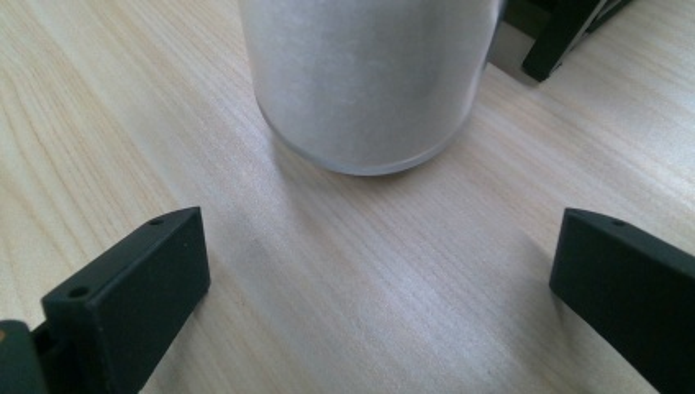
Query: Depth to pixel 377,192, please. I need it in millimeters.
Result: about 137 mm
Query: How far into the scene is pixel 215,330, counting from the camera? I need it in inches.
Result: about 4.4 in
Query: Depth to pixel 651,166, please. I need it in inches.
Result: about 5.7 in
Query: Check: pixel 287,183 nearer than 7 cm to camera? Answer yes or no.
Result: no
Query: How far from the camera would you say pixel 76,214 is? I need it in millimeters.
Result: about 129 mm
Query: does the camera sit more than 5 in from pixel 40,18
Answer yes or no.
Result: yes
